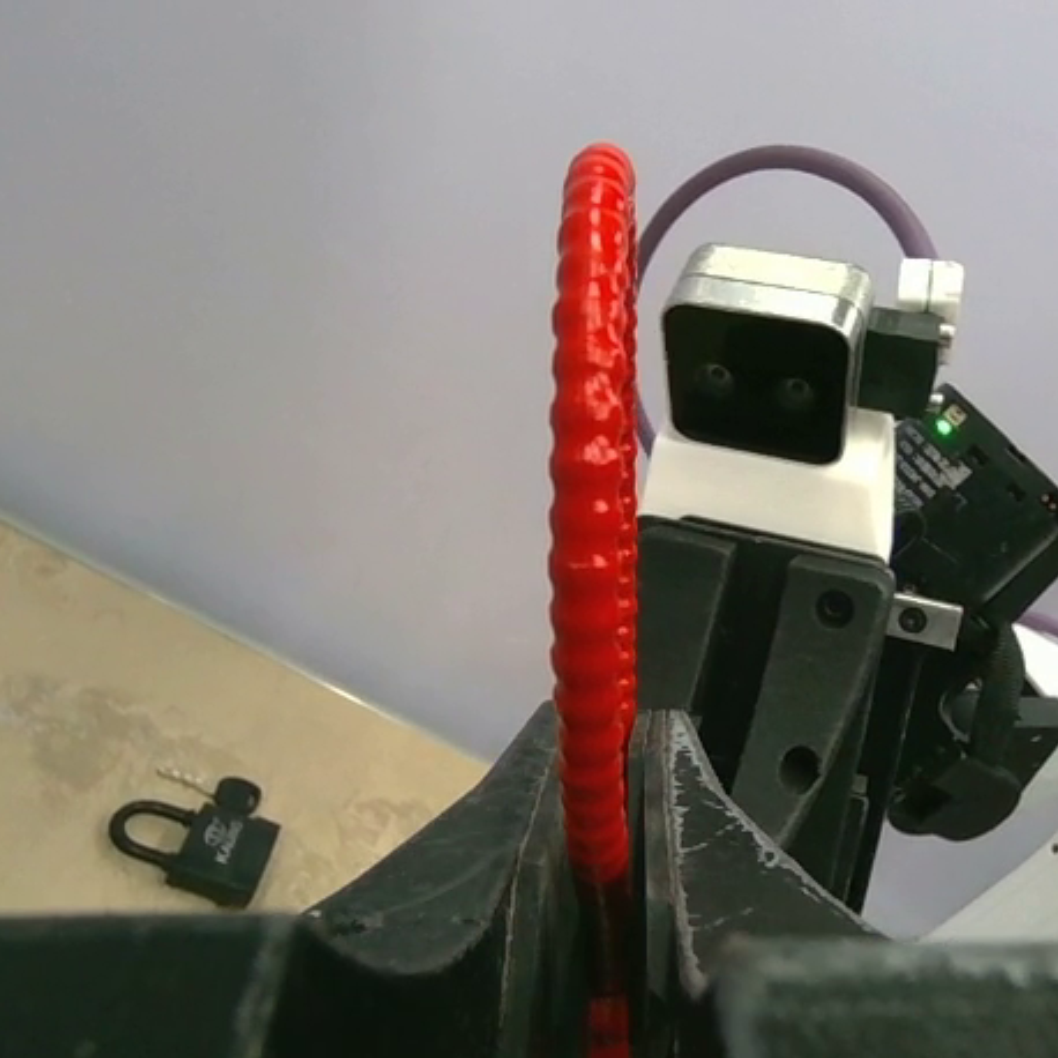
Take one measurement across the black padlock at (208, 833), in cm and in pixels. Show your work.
Real size ≈ 8.7 cm
Edge pixels: (132, 802), (269, 858)
Apparent size = √((269 - 132)² + (858 - 802)²) = 148 px
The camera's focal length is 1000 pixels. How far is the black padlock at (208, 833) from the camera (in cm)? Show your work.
Depth = focal length × real size / apparent size = 1000 × 8.7 / 148 = 58.8 cm
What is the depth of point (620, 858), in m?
0.087
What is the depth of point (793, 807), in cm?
19.3
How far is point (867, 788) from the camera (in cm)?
23.4
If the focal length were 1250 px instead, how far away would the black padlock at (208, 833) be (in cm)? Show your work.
Depth = focal length × real size / apparent size = 1250 × 8.7 / 148 = 73.5 cm
